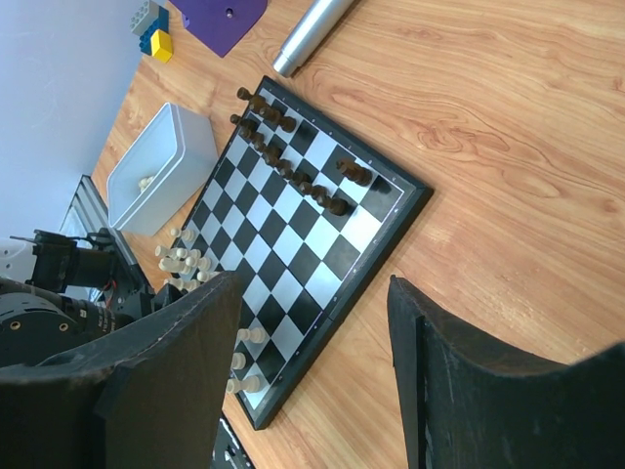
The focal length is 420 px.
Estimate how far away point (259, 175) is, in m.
0.476
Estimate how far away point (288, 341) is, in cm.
39.8
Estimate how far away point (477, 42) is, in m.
0.348
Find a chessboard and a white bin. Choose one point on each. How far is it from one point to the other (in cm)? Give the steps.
Chessboard: pixel (306, 254), depth ≈ 40.5 cm
White bin: pixel (185, 170), depth ≈ 54.2 cm
Offset in the image plane ≈ 19.3 cm
Depth offset = 54.2 - 40.5 = 13.7 cm
Distance = √(offset in the image plane² + depth offset²) = √(19.3² + 13.7²) = 23.7 cm
